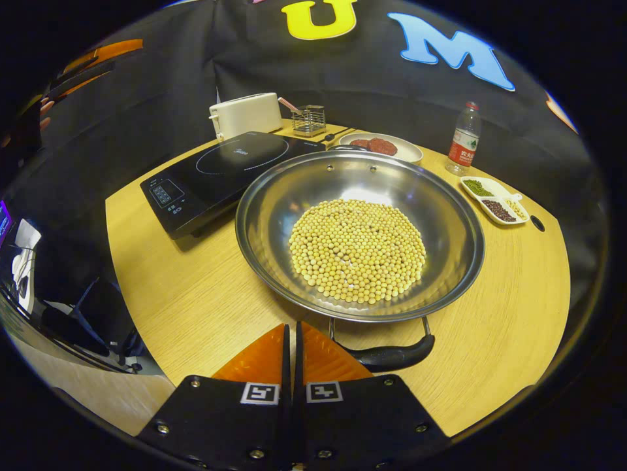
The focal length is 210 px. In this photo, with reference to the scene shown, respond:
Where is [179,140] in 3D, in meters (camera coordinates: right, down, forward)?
(-0.722, -0.609, 0.872)

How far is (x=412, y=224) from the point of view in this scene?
0.266 m

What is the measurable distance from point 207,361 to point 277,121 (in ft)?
2.395

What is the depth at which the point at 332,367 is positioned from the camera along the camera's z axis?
8.5 cm

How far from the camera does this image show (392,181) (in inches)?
11.47

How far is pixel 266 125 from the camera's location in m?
0.575

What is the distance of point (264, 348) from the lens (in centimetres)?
10.2

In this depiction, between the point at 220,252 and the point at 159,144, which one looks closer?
the point at 220,252

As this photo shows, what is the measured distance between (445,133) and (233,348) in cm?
72.5

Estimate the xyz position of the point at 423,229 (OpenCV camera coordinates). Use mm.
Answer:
(149, -9, 255)

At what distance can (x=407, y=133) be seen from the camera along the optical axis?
54.2cm

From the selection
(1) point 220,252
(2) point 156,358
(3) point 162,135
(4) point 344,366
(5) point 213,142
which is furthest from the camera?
(3) point 162,135

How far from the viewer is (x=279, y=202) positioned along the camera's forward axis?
264 millimetres

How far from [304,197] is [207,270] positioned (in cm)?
17.2

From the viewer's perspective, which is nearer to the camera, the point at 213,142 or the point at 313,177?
the point at 313,177

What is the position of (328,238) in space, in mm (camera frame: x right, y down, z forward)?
(18, 4, 254)

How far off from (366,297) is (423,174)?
0.687ft

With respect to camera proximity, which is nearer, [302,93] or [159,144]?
[302,93]

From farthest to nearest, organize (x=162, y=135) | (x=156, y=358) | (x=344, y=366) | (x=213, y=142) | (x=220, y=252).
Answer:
(x=162, y=135) → (x=213, y=142) → (x=220, y=252) → (x=156, y=358) → (x=344, y=366)

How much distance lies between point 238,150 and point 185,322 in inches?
14.98

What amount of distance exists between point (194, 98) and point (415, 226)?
4.159 feet

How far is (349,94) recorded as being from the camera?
1.793 ft

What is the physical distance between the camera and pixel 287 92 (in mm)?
660
